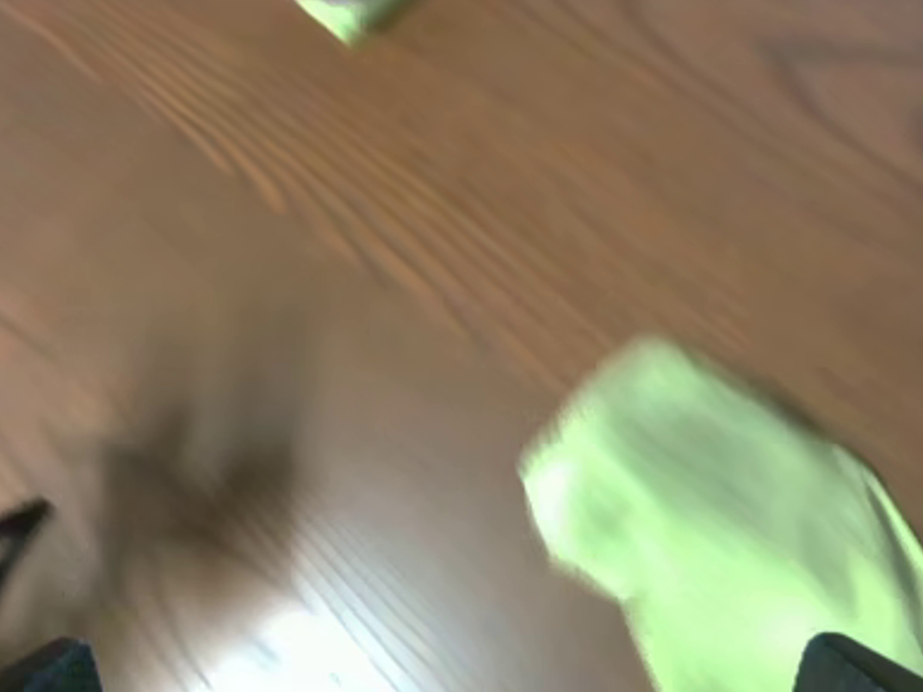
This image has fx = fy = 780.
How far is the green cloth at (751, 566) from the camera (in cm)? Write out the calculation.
True size ≈ 14.4 cm
Edges: (634, 640), (881, 485)
Apparent size = √((881 - 634)² + (640 - 485)²) = 292 px
Distance = focal length · true size / apparent size = 780 · 14.4 / 292 = 38.5 cm
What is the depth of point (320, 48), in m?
0.55
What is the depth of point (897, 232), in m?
0.41
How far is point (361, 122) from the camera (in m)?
0.53
